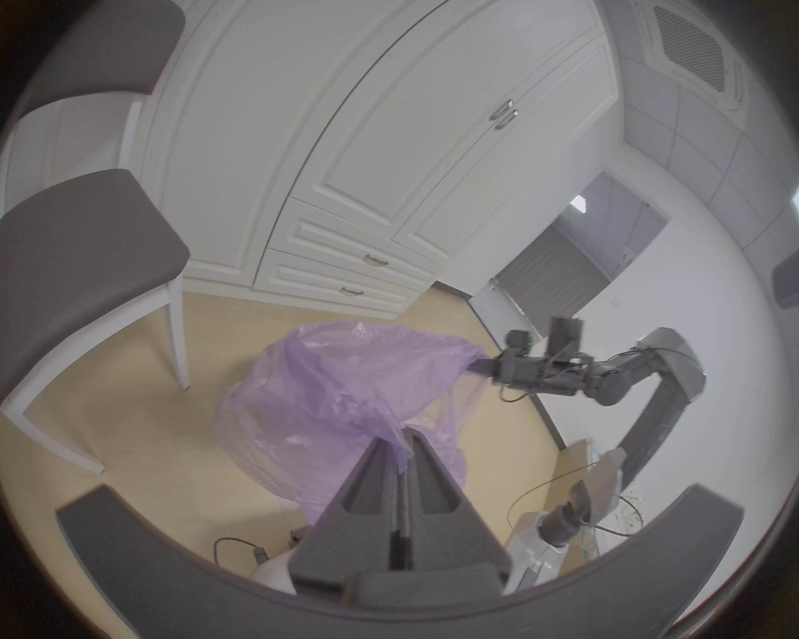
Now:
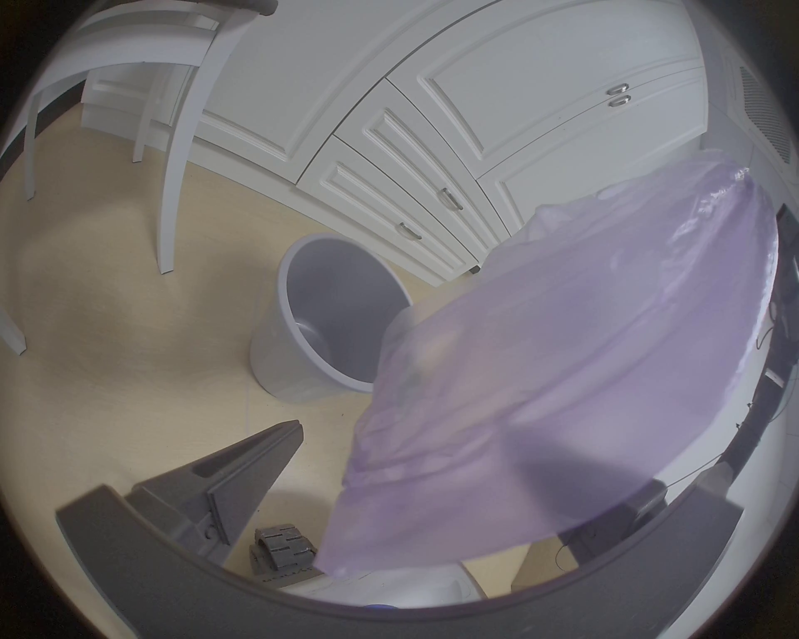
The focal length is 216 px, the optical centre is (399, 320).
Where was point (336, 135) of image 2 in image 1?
[269, 247]
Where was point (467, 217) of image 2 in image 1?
[395, 267]
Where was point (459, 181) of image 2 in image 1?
[377, 245]
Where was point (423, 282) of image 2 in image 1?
[380, 320]
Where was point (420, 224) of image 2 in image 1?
[358, 284]
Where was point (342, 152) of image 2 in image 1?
[278, 256]
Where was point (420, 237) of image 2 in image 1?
[362, 292]
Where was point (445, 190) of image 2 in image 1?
[368, 256]
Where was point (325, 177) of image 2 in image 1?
[272, 276]
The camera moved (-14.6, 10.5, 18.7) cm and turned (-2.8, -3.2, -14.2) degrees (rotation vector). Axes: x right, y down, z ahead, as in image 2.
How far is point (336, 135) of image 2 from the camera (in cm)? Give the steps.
Same point in image 1: (269, 247)
Lens distortion: too large to triangulate
Depth by eye ≈ 41.4 cm
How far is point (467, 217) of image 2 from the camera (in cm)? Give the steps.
Same point in image 1: (395, 267)
Lens distortion: too large to triangulate
Depth by eye ≈ 71.1 cm
